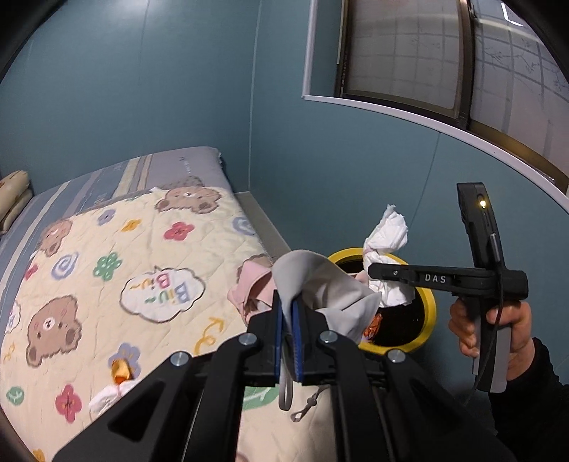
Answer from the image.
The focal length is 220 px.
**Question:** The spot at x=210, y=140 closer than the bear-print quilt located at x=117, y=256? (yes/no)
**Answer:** no

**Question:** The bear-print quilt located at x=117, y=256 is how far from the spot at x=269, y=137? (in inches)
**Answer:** approx. 45 inches

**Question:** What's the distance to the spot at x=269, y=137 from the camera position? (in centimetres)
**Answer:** approx. 130 centimetres

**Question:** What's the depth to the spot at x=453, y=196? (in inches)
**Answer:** approx. 15 inches

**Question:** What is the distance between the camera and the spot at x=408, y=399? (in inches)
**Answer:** approx. 2 inches

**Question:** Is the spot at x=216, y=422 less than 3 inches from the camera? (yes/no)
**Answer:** yes

